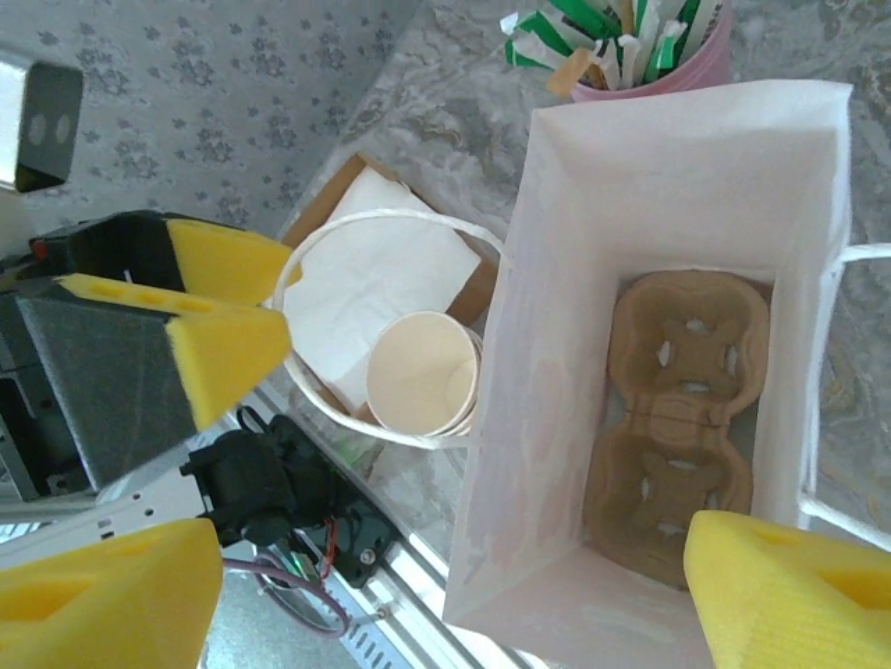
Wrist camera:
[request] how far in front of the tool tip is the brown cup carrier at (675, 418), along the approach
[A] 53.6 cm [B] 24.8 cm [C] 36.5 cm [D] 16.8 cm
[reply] B
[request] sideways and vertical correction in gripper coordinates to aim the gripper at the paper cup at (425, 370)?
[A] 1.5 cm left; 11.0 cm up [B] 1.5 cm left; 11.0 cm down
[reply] B
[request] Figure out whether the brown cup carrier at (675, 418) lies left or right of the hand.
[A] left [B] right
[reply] B
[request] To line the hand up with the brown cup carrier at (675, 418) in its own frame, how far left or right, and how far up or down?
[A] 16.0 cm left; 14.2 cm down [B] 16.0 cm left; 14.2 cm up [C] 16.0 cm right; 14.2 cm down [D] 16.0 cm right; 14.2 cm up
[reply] C
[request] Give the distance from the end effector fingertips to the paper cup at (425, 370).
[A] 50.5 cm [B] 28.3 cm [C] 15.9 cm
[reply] B
